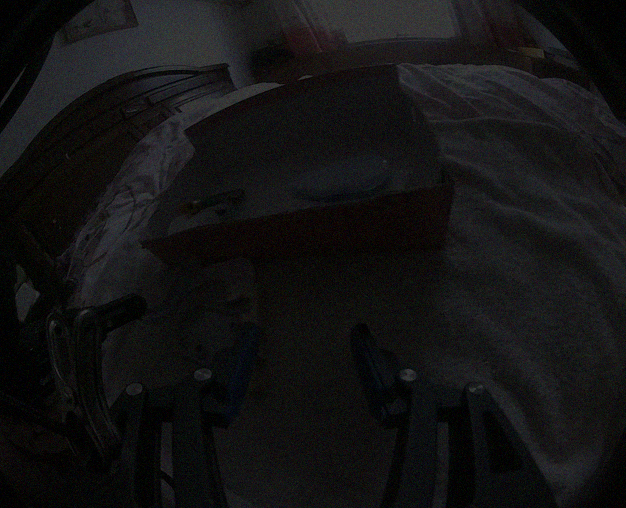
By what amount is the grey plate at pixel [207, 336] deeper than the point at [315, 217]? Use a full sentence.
The additional distance from the camera to the grey plate at pixel [207, 336], beyond the point at [315, 217], is 2.7 centimeters.
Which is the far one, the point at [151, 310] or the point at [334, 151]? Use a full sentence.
Of the point at [151, 310] and the point at [334, 151], the more distant from the viewpoint is the point at [334, 151].
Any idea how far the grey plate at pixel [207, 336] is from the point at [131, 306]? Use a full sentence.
The distance separating the grey plate at pixel [207, 336] and the point at [131, 306] is roughly 6.6 centimeters.
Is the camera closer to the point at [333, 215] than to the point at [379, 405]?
No.
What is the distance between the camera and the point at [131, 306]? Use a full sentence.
The point at [131, 306] has a depth from the camera of 14.7 centimeters.
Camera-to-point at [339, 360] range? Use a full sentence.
The camera is separated from the point at [339, 360] by 13.1 centimeters.
